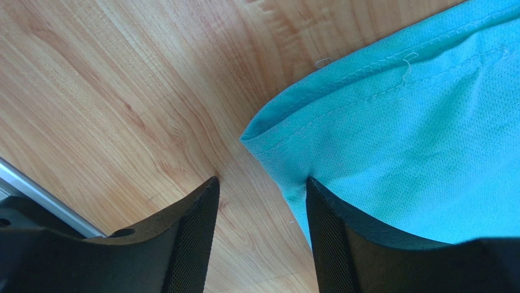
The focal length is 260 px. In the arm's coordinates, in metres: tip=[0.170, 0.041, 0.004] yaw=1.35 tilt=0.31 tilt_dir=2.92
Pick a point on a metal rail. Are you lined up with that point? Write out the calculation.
Metal rail: at (37, 195)
Going straight down, the gripper lands at: (262, 180)
Offset right in the picture ~ -0.138 m
Offset up in the picture ~ -0.015 m
Picture right, in the arm's axes = (cos(yaw), sin(yaw)) = (cos(1.35), sin(1.35)) = (0.219, 0.976)
Picture up, in the arm's axes = (-sin(yaw), cos(yaw)) = (-0.976, 0.219)
Move = offset right * picture right + offset up * picture up = -0.138 * (0.219, 0.976) + (-0.015) * (-0.976, 0.219) = (-0.016, -0.138) m
Goal = tip + move = (0.170, 0.041) + (-0.016, -0.138) = (0.154, -0.097) m
Length of the move = sqrt((-0.016)**2 + (-0.138)**2) = 0.139 m
Lined up (within 0.02 m)? 0.139 >= 0.02, so no
